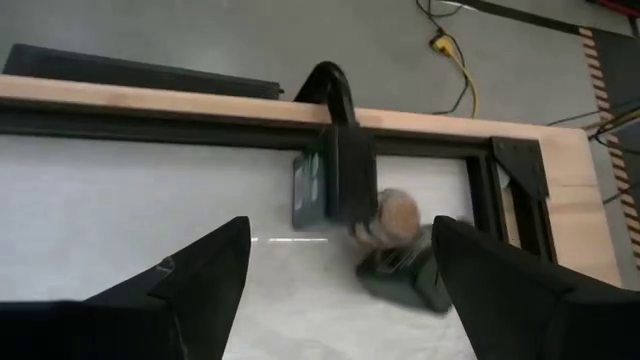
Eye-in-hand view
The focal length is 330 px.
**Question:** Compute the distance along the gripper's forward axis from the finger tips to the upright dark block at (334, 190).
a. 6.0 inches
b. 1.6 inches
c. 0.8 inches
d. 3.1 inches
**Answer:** d

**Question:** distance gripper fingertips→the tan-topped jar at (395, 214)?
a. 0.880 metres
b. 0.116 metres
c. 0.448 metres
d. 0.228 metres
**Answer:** b

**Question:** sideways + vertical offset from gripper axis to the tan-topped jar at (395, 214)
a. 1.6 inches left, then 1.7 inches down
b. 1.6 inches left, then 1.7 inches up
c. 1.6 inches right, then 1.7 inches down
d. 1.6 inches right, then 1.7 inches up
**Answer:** c

